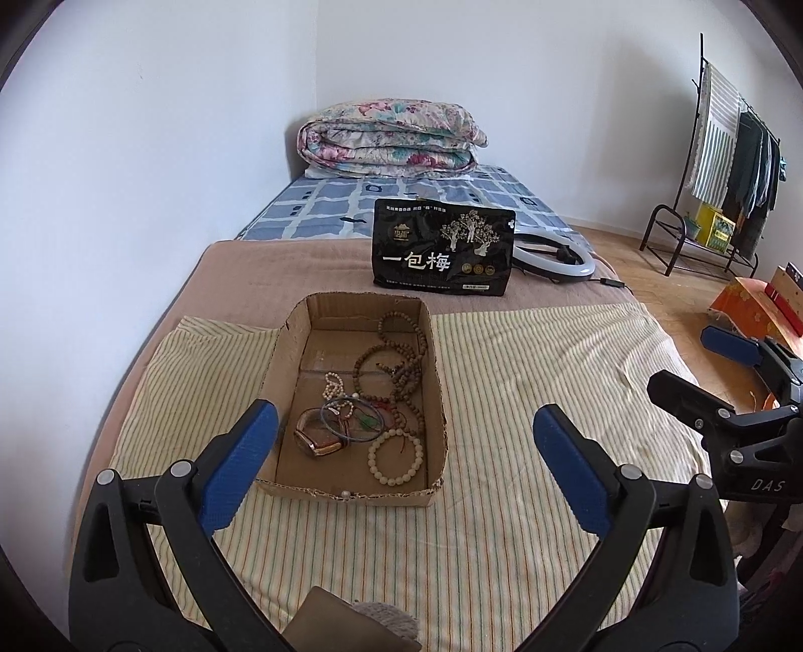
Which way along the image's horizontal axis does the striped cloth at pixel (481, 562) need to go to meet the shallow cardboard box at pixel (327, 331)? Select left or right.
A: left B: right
A
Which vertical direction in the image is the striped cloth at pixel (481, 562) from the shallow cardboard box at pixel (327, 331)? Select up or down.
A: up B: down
B
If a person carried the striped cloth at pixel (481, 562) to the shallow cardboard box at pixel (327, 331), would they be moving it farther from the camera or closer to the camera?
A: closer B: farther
B
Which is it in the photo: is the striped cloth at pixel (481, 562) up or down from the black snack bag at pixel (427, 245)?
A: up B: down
B
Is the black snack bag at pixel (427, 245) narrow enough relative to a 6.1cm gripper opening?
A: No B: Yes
A
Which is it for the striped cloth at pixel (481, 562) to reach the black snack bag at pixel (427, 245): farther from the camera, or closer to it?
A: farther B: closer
A
